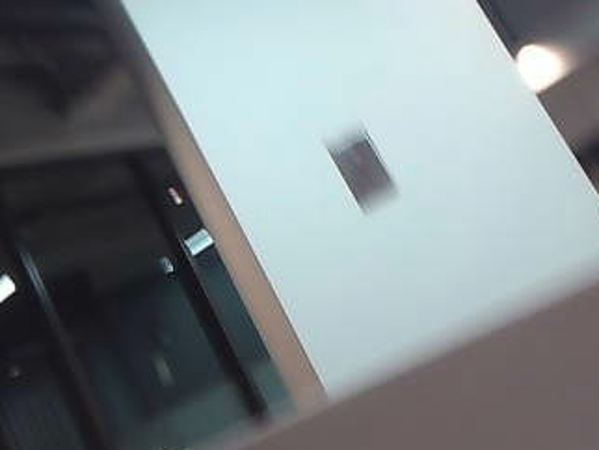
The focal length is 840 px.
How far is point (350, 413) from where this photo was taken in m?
0.91

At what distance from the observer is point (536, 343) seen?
0.78 meters

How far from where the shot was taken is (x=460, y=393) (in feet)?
2.74

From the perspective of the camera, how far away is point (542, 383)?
0.79m

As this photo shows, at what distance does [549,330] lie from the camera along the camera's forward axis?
769mm
